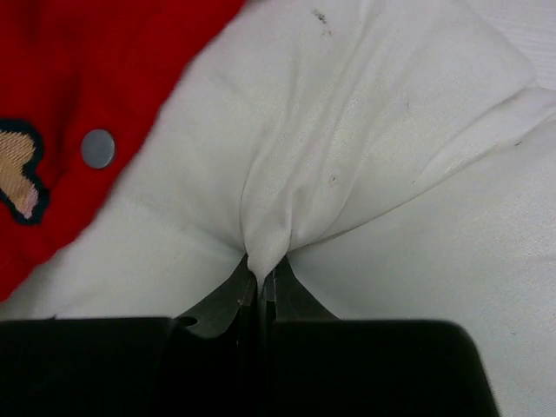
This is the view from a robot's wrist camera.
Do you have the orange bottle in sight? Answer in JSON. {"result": false}
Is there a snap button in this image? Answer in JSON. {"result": true}
